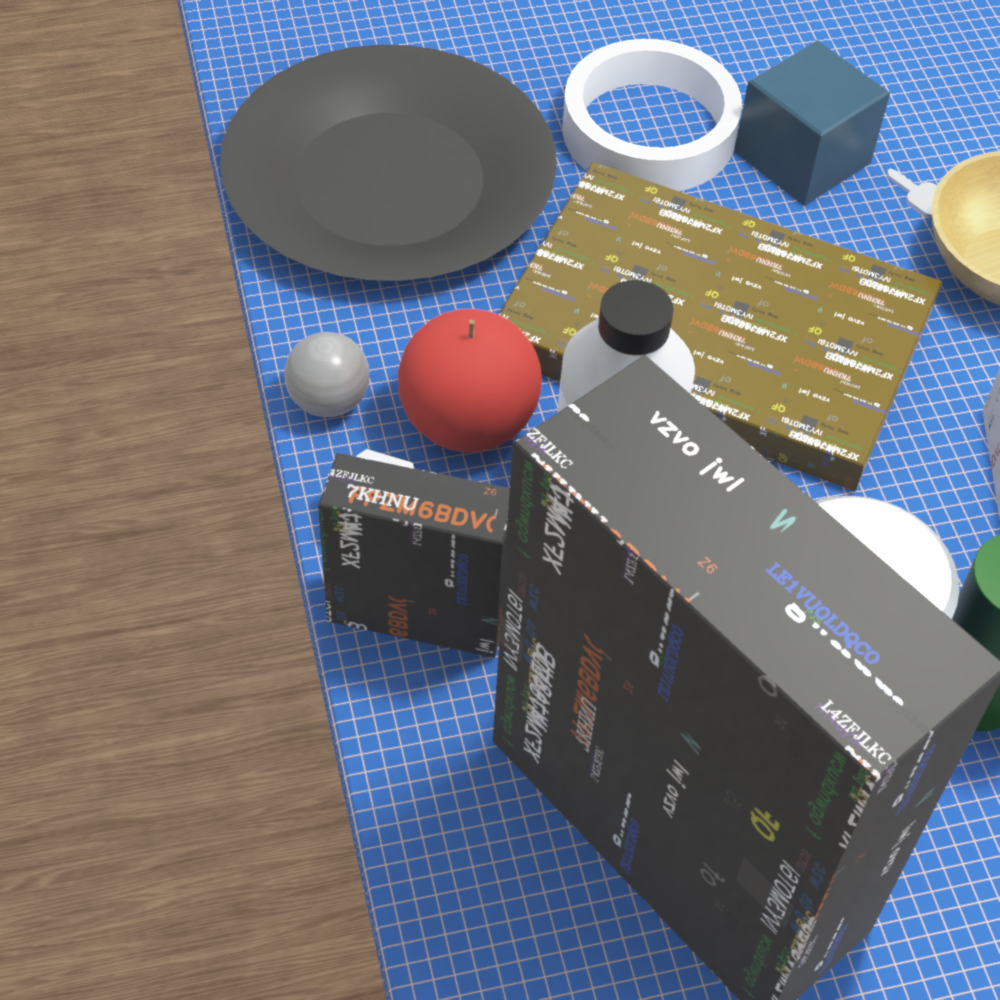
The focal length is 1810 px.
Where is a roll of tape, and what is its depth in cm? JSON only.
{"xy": [660, 71], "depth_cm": 99.5}
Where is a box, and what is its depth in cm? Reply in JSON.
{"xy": [722, 682], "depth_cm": 56.8}
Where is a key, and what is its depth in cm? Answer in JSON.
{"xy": [915, 193], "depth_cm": 95.7}
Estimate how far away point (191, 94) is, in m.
2.343
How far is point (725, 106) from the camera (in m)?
0.960
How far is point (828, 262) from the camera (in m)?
0.901
